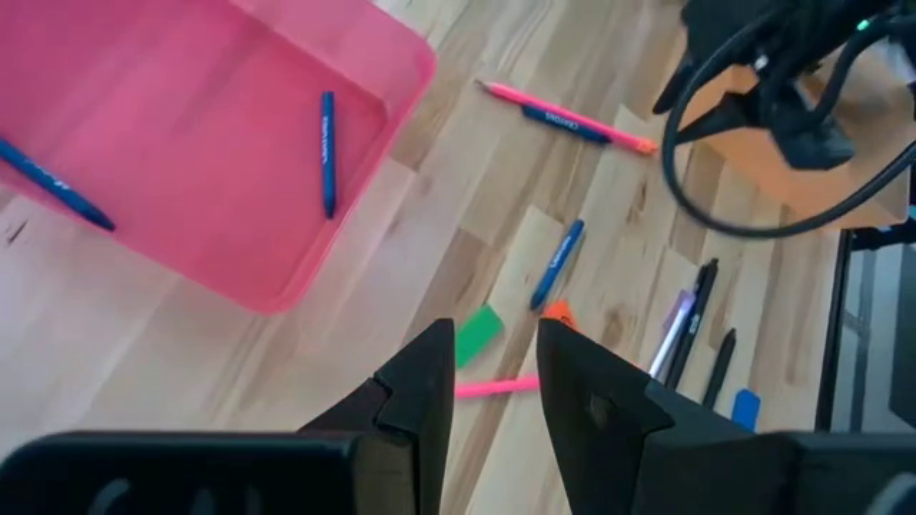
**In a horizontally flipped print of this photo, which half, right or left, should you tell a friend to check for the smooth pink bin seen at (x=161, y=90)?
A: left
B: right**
B

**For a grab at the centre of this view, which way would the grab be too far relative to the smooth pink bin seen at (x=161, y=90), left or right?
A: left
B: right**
B

